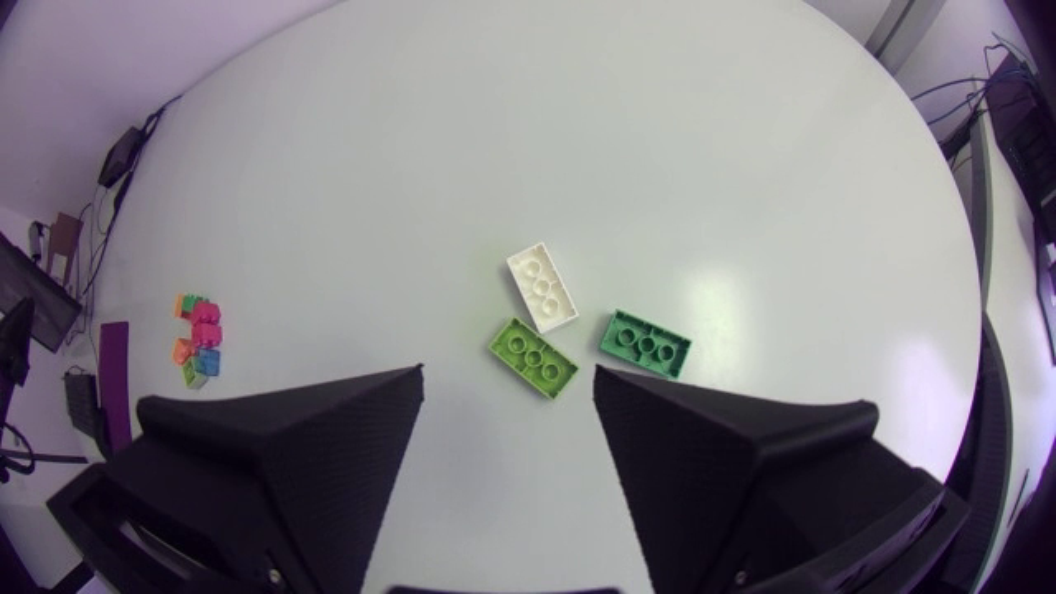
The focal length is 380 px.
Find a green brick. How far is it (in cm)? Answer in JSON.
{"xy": [537, 362], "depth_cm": 27.2}
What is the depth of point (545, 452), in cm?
26.9
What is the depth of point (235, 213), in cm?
39.6
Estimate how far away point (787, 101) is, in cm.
30.0
